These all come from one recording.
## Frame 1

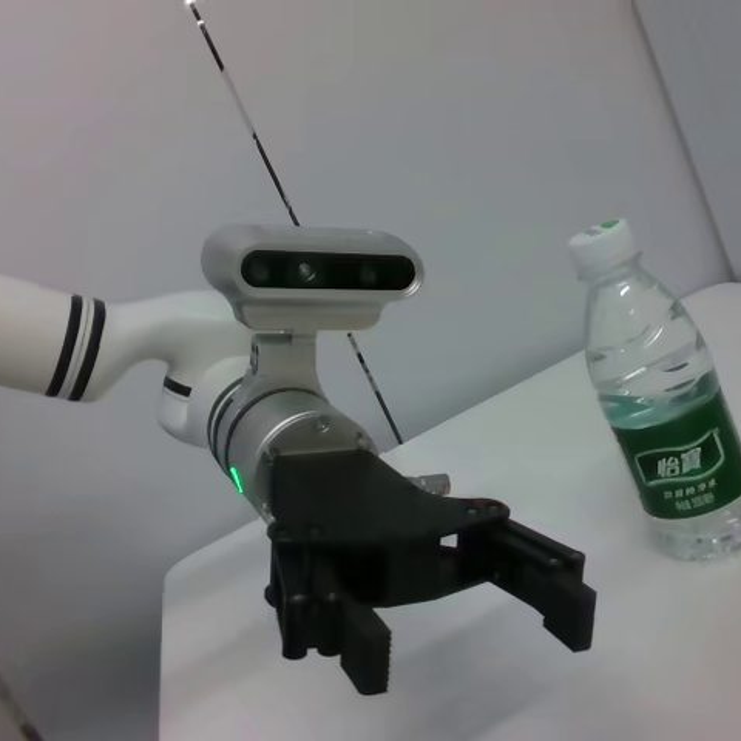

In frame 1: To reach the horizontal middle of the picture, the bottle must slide left.
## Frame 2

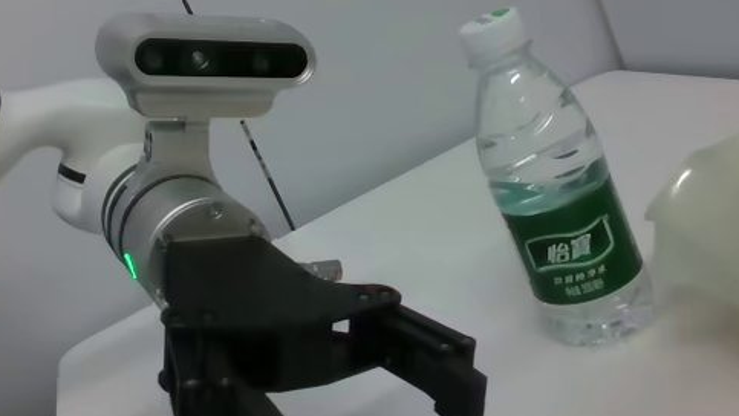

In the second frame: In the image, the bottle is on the right.
